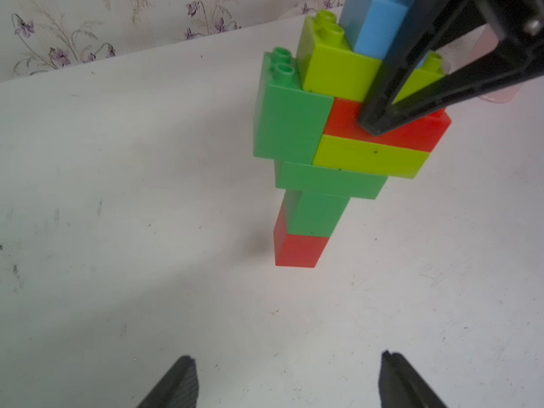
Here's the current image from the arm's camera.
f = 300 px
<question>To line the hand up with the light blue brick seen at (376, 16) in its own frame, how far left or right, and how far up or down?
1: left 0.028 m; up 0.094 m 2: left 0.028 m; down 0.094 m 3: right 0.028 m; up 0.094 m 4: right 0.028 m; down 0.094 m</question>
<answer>3</answer>
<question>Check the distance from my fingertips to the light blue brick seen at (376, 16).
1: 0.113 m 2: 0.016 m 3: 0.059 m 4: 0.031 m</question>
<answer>1</answer>
